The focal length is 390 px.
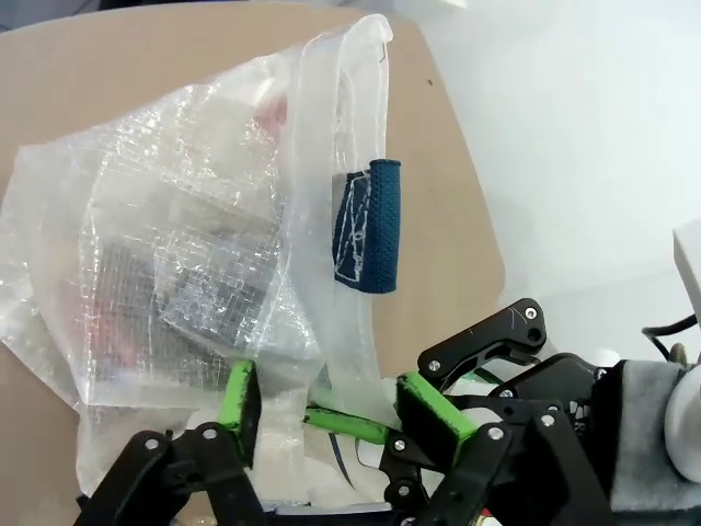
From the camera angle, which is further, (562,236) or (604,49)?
(562,236)

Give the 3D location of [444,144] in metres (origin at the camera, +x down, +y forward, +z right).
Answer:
(-0.242, 0.650, 0.149)

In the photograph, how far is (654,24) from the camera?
692mm

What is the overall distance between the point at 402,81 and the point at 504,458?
0.599 m

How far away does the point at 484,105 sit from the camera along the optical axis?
113.7cm

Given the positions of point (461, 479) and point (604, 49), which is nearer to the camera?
point (461, 479)

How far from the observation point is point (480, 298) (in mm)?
705

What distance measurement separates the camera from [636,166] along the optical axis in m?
0.920

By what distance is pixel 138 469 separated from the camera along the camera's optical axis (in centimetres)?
8.3

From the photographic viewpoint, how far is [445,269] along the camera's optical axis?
0.607m

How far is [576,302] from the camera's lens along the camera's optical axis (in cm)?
121.9

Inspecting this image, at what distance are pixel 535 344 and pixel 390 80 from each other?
511 millimetres

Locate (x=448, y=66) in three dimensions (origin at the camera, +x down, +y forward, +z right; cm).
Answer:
(-70.5, 113.8, 29.4)

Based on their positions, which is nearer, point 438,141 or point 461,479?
point 461,479

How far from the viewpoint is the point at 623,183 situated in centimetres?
96.6

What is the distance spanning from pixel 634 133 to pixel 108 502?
1.273 metres

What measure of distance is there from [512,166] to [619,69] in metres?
0.477

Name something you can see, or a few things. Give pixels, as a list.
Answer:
- navy strap handle (367, 225)
